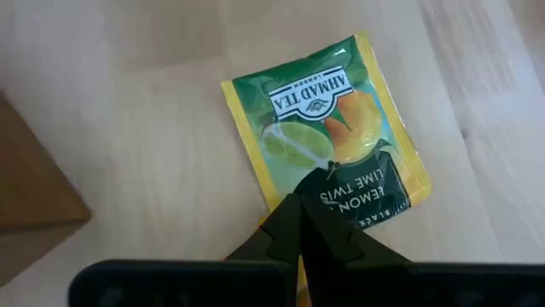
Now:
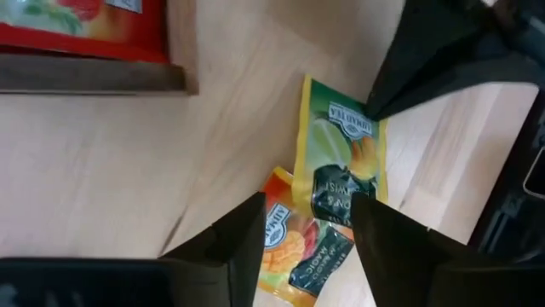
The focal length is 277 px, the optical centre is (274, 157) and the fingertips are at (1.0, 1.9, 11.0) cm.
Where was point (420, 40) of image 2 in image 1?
out of view
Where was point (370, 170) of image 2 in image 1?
[370, 136]
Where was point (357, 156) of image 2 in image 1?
[340, 135]
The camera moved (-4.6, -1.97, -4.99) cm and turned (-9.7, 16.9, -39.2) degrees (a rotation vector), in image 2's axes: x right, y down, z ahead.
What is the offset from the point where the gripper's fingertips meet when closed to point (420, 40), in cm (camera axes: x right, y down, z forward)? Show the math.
Match in image 1: out of view, so can't triangulate
Estimated depth: about 12.8 cm
Right of the camera = (x - centre x) * depth / focal length = (420 - 274) * 12.8 / 277 = 6.7 cm
Down from the camera = (y - centre y) * depth / focal length = (40 - 157) * 12.8 / 277 = -5.4 cm
Offset = (right, down, depth) - fingertips = (6.7, -5.4, 12.8) - (1.0, 1.9, 11.0) = (5.7, -7.3, 1.8) cm
Would closing now pinch that exact spot? no
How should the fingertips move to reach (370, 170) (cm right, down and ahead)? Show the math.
Match in image 1: (370, 136)
Lens distortion: small
Without the rotation = (370, 136) rotated by (9.7, -16.9, 39.2) degrees = (298, 130)
Parallax in x = 298 - 370 = -72 px
Pixels from centre = 298 - 274 = 24 px
Depth = (focal length * move right - pixels from centre * move ahead) / parallax = (277 * (-4.6) - 24 * (-4.99)) / (-72) = (-1274.2 - (-119.76)) / (-72) = -1154.44 / (-72) = 16.0 cm
Right of the camera = (x - centre x) * depth / focal length = (370 - 274) * 16.0 / 277 = 5.5 cm
Down from the camera = (y - centre y) * depth / focal length = (170 - 157) * 16.0 / 277 = 0.8 cm
Offset = (right, down, depth) - fingertips = (5.5, 0.8, 16.0) - (1.0, 1.9, 11.0) = (4.5, -1.1, 5.0) cm
Would closing now pinch that exact spot? no
